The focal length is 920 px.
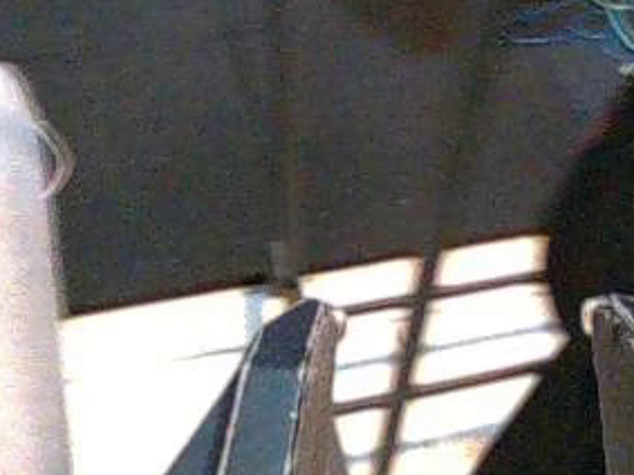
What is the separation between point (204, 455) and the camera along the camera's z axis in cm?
8.4

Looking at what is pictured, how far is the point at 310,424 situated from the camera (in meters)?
0.090

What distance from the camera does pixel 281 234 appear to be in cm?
92.1

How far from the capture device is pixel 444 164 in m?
0.403

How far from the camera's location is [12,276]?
68.1 cm

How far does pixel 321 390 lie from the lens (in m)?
0.099

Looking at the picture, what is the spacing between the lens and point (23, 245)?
709 millimetres

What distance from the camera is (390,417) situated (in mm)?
571
